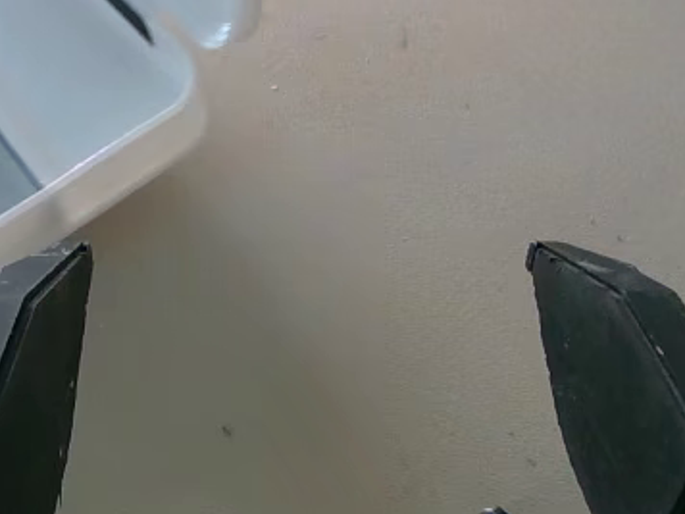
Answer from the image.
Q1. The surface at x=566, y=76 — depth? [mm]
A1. 231 mm

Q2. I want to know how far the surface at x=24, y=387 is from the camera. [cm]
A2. 8.7 cm

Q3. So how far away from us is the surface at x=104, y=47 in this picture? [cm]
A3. 21.6 cm

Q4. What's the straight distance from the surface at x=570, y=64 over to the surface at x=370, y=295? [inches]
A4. 4.1 in

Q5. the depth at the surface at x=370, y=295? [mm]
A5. 183 mm

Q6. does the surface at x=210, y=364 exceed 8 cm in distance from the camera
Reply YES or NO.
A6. YES

